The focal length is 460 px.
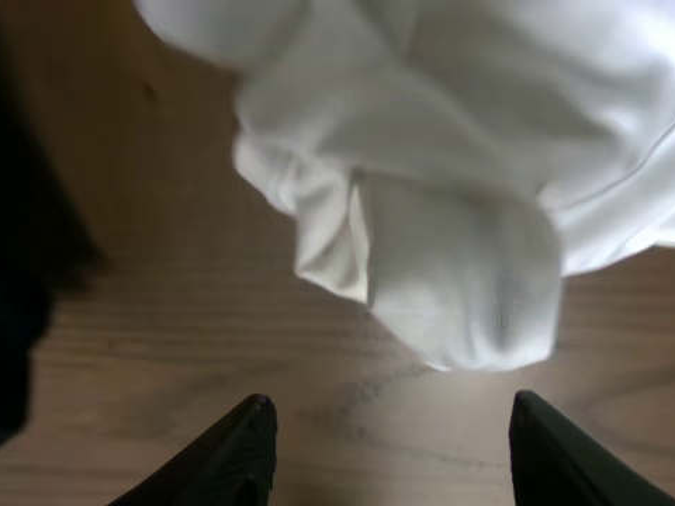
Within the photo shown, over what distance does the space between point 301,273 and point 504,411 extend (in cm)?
11.4

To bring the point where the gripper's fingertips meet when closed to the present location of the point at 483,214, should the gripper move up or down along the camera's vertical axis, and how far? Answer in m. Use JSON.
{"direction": "up", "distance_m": 0.046}

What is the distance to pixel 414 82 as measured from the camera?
0.459 ft

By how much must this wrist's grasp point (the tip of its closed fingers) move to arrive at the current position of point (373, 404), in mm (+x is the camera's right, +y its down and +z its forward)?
(8, 35, 114)

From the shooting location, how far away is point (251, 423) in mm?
82

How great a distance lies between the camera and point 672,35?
0.409ft

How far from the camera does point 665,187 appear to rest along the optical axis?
14.6 cm

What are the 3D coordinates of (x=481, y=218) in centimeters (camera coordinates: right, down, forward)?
(4.5, -1.1, 14.0)

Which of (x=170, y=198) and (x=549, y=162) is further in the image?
(x=170, y=198)

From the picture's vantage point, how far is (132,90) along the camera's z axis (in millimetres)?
156

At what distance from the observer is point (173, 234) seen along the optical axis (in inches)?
7.08

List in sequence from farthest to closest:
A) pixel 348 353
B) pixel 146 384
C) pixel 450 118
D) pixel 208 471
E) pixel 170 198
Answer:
pixel 146 384 > pixel 348 353 > pixel 170 198 > pixel 450 118 > pixel 208 471

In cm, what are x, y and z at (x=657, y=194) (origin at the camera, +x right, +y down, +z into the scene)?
(11.1, -2.0, 14.7)

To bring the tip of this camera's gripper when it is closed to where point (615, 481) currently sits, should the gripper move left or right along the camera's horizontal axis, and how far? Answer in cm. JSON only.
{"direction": "right", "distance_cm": 2.8}

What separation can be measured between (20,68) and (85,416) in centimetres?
16.1

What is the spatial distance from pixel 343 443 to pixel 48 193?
0.165 m

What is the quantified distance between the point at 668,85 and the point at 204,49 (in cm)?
14.5

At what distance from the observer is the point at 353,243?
6.17 inches

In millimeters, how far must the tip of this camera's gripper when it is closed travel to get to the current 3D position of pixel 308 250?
80

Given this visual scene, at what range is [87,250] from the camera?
188mm

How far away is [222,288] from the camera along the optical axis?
18.9cm

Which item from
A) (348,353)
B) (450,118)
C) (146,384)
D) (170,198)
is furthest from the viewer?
(146,384)

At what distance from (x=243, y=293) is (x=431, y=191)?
8.8 cm

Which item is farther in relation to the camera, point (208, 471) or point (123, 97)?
point (123, 97)

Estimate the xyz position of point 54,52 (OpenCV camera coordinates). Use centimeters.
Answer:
(-9.0, -6.4, 15.4)

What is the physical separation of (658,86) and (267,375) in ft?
0.606

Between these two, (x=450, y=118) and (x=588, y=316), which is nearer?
(x=450, y=118)
